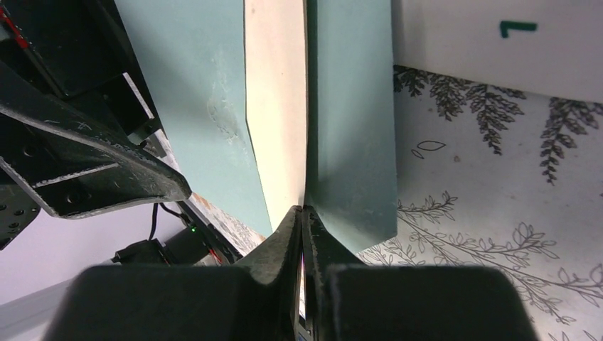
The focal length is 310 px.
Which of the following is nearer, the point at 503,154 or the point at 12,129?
the point at 503,154

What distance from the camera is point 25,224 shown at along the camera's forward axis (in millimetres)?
249

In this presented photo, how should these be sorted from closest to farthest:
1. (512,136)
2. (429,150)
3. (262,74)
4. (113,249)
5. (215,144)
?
(512,136), (429,150), (262,74), (215,144), (113,249)

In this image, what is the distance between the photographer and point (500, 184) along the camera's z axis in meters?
0.081

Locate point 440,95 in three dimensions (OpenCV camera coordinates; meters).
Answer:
(0.036, -0.021, 0.081)

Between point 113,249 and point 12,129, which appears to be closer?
point 12,129

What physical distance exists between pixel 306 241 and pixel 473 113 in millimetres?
60

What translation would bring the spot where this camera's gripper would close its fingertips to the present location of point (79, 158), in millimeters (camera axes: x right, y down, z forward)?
(-111, -26, 2)

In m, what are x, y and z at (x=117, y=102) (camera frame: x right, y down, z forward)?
(-0.125, -0.048, 0.205)

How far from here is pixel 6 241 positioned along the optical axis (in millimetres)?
251

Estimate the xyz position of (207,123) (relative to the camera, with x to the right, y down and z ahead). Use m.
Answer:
(-0.054, -0.028, 0.171)

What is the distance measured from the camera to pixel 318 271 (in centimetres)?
7.2

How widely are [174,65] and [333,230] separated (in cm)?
11.5

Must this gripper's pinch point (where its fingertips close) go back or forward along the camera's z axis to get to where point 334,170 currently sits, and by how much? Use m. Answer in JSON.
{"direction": "back", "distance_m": 0.032}

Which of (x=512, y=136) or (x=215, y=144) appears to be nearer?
(x=512, y=136)

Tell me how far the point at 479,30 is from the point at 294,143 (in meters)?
0.074

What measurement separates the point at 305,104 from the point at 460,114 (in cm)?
5.0

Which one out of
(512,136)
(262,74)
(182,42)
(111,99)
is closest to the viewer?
(512,136)

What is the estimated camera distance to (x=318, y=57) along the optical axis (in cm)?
9.7

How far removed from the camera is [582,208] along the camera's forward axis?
70mm

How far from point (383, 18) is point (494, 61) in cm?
2.9

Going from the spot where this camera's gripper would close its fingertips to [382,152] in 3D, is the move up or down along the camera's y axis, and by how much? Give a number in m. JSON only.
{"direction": "up", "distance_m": 0.025}

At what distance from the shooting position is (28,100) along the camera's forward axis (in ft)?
0.434

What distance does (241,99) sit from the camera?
135 mm

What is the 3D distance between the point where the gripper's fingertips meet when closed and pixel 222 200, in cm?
9.3

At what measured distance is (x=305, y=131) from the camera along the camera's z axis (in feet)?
0.374

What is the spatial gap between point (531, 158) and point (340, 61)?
0.185 feet
